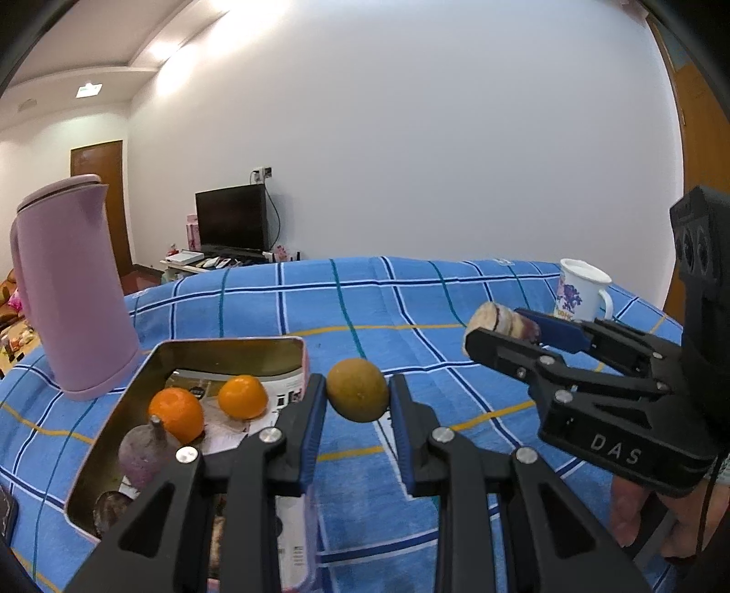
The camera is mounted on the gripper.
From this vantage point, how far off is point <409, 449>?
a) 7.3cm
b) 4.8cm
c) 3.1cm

a

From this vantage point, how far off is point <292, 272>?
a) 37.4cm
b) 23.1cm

a

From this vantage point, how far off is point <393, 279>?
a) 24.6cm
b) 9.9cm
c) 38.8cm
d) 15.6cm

c

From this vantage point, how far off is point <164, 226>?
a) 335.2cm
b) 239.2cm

b

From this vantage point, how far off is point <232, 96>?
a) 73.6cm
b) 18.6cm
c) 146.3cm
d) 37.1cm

c

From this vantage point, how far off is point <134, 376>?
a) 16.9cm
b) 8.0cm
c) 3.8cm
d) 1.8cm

a

